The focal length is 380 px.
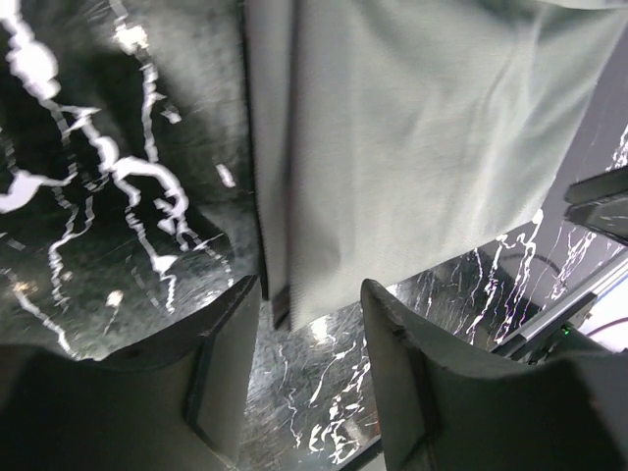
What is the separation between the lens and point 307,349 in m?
0.219

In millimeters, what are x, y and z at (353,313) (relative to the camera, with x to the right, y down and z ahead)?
(23, 44, 228)

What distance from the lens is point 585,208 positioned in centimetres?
24.2

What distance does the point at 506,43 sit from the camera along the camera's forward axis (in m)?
0.164

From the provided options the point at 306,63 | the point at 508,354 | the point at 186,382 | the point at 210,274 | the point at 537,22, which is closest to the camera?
the point at 186,382

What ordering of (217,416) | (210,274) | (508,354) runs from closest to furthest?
(217,416), (210,274), (508,354)

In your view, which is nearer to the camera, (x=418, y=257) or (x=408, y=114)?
(x=408, y=114)

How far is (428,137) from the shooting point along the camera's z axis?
16.8 centimetres

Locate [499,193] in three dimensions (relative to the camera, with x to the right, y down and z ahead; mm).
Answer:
(111, -27, 230)

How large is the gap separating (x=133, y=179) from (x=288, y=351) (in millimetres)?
128

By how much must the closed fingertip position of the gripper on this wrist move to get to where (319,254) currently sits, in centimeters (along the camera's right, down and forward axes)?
(0.4, -1.3, 1.1)

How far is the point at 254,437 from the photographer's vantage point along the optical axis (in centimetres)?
23.2

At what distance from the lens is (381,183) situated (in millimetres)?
165

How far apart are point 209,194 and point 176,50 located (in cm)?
4.8

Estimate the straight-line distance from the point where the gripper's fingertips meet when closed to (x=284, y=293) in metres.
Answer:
0.038

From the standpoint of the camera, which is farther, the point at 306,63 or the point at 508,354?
the point at 508,354

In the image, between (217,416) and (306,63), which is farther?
(306,63)

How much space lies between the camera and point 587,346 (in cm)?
49.2

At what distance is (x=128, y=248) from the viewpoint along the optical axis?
0.130m

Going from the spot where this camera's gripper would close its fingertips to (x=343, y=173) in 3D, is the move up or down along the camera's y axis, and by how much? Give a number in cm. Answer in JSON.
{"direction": "up", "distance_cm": 4.5}

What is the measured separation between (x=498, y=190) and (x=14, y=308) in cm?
23.8

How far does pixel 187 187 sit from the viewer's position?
0.433 ft

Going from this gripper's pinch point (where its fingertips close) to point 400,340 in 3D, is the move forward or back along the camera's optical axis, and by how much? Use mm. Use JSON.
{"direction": "back", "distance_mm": 61}

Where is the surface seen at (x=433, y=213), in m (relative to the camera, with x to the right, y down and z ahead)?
(0.060, -0.013, 0.194)

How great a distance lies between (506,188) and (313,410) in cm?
19.0

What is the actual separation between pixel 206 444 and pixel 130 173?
0.083 metres
